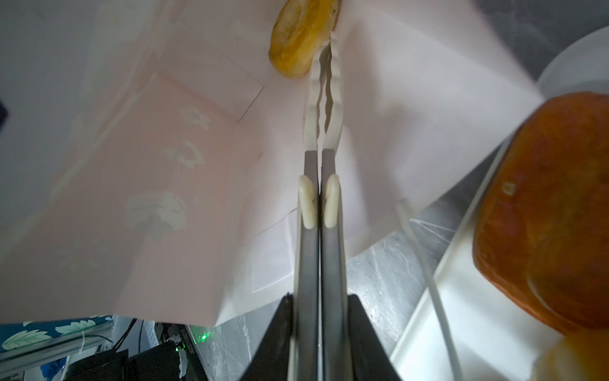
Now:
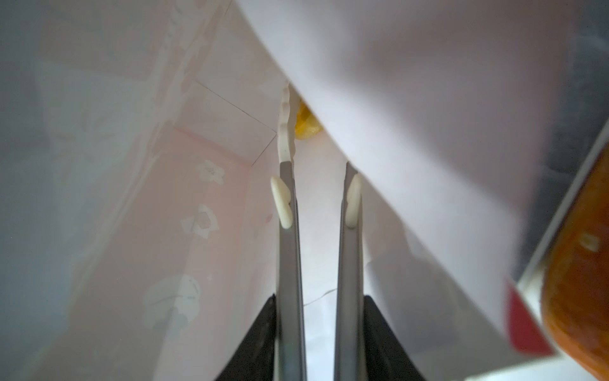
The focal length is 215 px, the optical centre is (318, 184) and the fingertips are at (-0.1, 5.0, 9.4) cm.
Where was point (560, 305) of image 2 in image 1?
[485, 239]
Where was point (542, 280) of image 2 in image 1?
[476, 225]
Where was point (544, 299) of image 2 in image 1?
[475, 235]
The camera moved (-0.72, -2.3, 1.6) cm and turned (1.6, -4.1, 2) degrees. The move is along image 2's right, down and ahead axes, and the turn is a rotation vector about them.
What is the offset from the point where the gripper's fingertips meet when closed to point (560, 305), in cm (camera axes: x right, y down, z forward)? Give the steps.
In image 1: (485, 239)
Lens distortion: small
With the camera's turn undone = (485, 239) rotated by (-1.6, 4.1, -2) degrees = (515, 243)
Parallax in y = 243 − 305 = -62 px
Pixels from centre = 243 − 184 = 59 px
Depth = (focal length × move down − pixels from centre × move ahead) ÷ parallax = (215 × (-2.3) − 59 × 1.6) ÷ (-62) = (-494.5 − 94.4) ÷ (-62) = -588.9 ÷ (-62) = 9.5 cm
Right of the camera ≈ 10.8 cm
Down from the camera ≈ 5.1 cm
Offset = (right, down, depth) − fingertips = (10.8, 5.1, 9.5) − (-0.1, 5.0, 9.4) = (10.9, 0.1, 0.1) cm
If I closed now, would that point be between the fingertips? no
